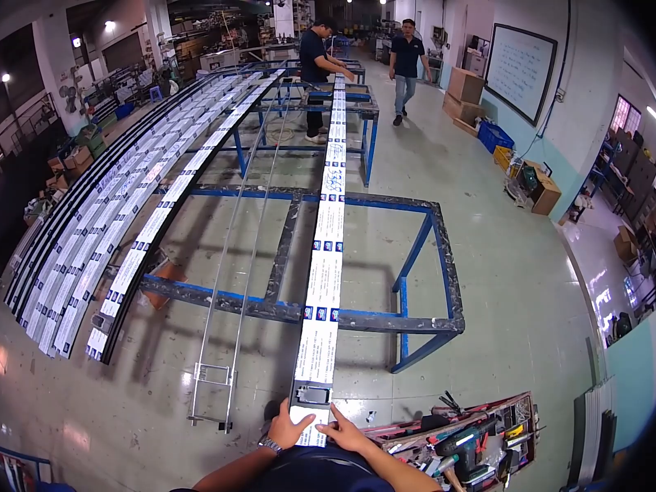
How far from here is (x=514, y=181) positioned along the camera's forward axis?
2.392 m

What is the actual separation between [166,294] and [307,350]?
0.559 m

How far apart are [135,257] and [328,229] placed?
2.539ft

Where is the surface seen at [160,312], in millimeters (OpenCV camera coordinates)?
(-1169, 486, 1448)

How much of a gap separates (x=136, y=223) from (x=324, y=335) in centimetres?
228.5

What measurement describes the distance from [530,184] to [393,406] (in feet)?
8.692

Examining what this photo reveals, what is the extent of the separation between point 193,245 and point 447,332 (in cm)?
185.4

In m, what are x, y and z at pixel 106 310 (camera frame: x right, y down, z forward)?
(-0.789, 0.244, 0.619)

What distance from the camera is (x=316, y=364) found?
0.610m

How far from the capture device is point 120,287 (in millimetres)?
685

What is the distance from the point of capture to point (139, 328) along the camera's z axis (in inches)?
54.10

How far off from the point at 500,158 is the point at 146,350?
4402 millimetres

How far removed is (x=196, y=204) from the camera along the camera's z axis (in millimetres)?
2055

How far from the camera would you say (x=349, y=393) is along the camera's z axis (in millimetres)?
1262

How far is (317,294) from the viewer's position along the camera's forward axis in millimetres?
743

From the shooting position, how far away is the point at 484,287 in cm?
169.9

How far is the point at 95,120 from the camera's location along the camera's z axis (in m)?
2.294

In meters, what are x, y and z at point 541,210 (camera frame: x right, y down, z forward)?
(2.589, -0.387, 2.182)

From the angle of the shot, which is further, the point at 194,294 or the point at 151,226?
the point at 151,226
